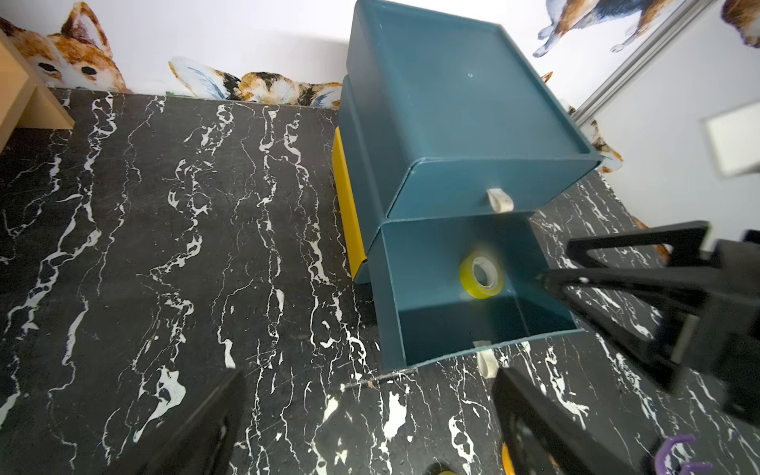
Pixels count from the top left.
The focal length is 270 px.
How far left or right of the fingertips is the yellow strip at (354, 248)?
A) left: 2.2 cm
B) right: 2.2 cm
A

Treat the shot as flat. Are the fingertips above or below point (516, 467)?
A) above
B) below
A

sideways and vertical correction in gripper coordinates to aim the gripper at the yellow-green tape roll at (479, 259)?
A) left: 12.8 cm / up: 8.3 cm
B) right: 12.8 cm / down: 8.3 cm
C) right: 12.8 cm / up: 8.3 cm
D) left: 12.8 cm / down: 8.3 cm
B

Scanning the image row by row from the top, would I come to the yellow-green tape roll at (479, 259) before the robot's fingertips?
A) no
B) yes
B

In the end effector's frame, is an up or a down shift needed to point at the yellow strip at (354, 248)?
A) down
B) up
A

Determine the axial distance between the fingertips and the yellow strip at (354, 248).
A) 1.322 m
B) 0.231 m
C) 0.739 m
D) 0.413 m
B

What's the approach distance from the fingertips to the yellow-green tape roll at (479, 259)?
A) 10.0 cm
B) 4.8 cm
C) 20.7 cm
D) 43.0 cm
C

